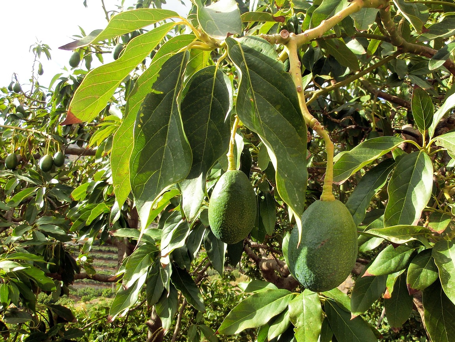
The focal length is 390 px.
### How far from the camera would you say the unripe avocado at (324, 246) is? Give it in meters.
0.440

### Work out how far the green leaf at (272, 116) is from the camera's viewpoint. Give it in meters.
0.398

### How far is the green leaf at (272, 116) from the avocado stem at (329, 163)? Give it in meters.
0.078

